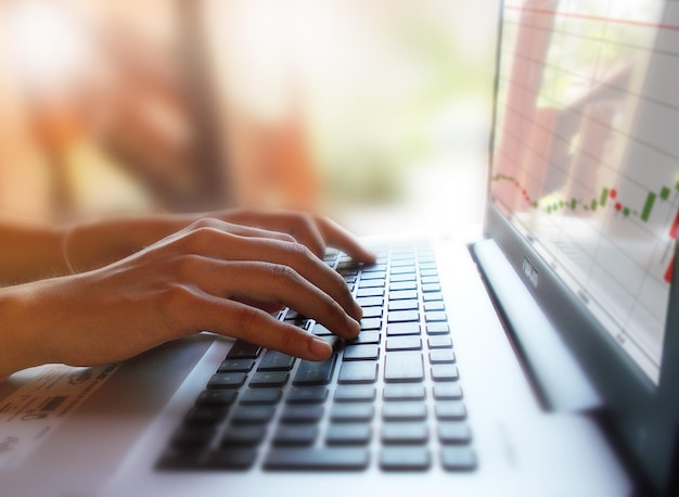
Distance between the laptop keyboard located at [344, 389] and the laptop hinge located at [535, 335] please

approx 8.6 cm

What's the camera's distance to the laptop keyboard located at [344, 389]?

I'd say 28.4 cm.

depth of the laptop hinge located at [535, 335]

Looks like 31.5 cm.

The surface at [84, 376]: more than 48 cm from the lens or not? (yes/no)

no

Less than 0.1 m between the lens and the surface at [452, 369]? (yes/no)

no

